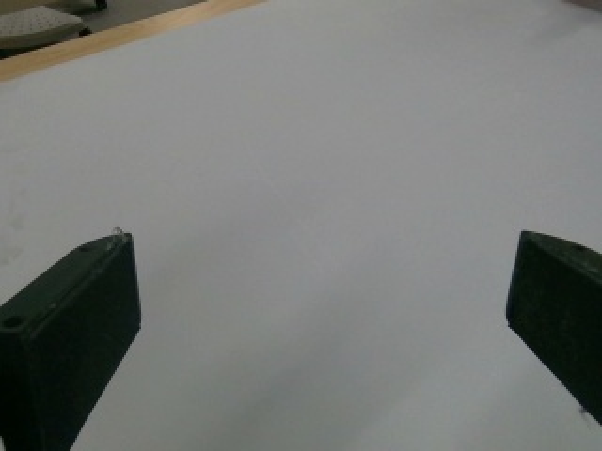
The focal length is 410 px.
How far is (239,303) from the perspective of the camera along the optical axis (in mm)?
181

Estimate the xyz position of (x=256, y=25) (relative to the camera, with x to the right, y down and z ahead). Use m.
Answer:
(-0.040, -0.180, 0.365)

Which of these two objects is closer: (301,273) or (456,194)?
(301,273)

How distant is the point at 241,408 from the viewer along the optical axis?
0.15 meters

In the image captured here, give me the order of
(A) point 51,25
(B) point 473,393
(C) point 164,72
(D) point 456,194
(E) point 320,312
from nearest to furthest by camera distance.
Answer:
(B) point 473,393 < (E) point 320,312 < (D) point 456,194 < (C) point 164,72 < (A) point 51,25

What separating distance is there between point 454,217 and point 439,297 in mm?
52

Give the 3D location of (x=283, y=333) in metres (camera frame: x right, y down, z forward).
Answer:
(-0.008, 0.046, 0.172)

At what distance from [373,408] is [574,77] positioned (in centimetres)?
29.2

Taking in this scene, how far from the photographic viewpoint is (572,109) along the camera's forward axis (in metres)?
0.28

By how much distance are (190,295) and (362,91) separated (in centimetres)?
19.4

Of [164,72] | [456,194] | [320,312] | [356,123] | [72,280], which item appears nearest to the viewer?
[72,280]

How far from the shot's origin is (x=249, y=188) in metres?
0.23

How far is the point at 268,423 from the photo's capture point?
0.485ft

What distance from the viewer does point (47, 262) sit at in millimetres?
193

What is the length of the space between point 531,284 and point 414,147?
0.567 feet

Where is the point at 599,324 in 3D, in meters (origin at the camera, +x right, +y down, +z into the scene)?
(0.053, 0.018, 0.076)

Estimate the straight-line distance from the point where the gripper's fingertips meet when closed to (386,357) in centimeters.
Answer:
7.6

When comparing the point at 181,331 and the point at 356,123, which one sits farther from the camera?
the point at 356,123

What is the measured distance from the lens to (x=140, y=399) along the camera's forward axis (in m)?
0.15

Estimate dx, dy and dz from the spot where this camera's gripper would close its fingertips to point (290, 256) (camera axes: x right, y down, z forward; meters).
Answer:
(-0.009, 0.008, 0.085)

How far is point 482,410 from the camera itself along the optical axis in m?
0.15

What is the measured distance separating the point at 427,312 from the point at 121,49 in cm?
31.9

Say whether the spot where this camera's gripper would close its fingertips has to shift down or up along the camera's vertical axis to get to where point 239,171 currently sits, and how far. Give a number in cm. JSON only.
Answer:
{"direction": "up", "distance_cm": 3.9}

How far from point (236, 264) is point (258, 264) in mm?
11

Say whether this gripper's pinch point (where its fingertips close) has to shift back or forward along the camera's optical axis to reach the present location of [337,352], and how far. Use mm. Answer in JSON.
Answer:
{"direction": "forward", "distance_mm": 53}

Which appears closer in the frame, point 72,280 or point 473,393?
point 72,280

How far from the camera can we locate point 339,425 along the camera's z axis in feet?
0.49
